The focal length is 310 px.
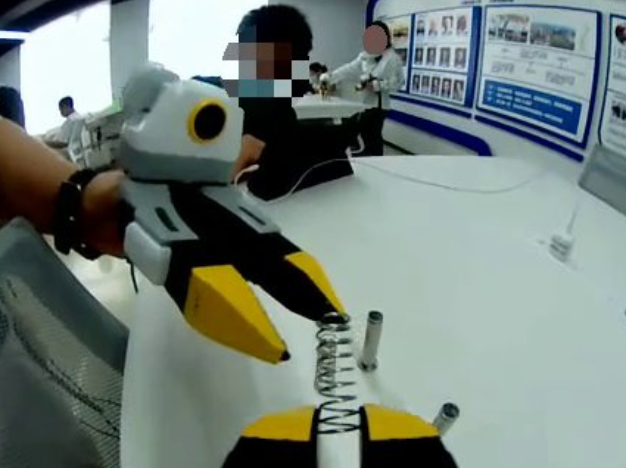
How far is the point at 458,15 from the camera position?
2248mm

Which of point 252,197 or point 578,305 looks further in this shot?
point 252,197

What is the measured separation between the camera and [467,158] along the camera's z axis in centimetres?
85.7

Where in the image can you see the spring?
[332, 365]

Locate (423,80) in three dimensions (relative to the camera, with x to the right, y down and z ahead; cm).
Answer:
(120.3, -178.0, 306.0)

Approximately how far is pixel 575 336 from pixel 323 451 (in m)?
0.295

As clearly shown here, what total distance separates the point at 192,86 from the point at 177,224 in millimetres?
83

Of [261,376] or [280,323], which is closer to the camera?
[261,376]

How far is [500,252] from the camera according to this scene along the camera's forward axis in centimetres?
38.9

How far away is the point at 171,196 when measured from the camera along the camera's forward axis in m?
0.171

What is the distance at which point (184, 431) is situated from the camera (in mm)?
181

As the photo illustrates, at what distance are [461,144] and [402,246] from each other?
9.342 ft

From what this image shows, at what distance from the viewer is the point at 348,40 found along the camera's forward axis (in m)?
4.010

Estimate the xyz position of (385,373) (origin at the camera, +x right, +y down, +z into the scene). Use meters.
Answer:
(0.058, 0.114, 0.231)

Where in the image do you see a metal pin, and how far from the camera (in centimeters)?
(370, 340), 21.8 centimeters

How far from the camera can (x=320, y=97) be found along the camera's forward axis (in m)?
2.562

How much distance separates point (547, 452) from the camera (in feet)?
0.458

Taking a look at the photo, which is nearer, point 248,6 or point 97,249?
point 97,249

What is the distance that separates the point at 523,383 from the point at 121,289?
5.846 ft
